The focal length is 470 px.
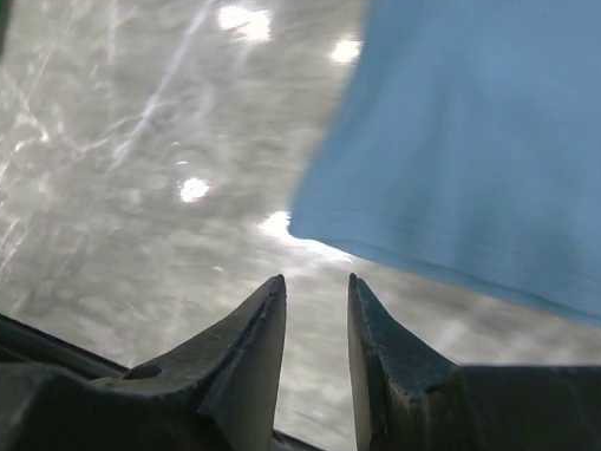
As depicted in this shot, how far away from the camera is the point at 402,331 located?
98mm

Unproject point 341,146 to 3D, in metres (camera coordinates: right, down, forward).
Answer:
(0.021, -0.039, 0.230)

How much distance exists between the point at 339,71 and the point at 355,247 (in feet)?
0.29

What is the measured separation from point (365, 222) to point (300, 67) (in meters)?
0.08

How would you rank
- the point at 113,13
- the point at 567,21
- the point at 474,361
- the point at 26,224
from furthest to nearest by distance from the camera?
1. the point at 26,224
2. the point at 113,13
3. the point at 474,361
4. the point at 567,21

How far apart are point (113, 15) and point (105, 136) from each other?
0.06 meters

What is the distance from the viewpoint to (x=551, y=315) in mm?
216

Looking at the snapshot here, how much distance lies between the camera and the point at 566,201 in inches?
8.15

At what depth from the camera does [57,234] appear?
0.28 m

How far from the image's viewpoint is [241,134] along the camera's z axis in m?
0.24

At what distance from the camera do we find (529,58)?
202mm

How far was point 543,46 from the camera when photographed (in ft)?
0.66

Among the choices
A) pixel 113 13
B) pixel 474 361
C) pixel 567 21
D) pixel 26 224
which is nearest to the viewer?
pixel 567 21

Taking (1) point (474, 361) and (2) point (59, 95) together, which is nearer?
(1) point (474, 361)

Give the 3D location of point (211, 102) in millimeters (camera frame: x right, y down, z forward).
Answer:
(-45, -64, 244)

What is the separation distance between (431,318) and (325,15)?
0.16 m

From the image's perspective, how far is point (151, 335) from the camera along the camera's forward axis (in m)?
0.28

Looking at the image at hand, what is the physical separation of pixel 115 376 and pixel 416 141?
0.22m

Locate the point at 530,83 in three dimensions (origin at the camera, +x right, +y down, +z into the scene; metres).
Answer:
(0.104, -0.065, 0.203)

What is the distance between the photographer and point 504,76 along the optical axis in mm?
206

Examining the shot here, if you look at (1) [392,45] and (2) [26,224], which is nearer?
(1) [392,45]

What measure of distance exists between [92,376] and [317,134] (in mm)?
200
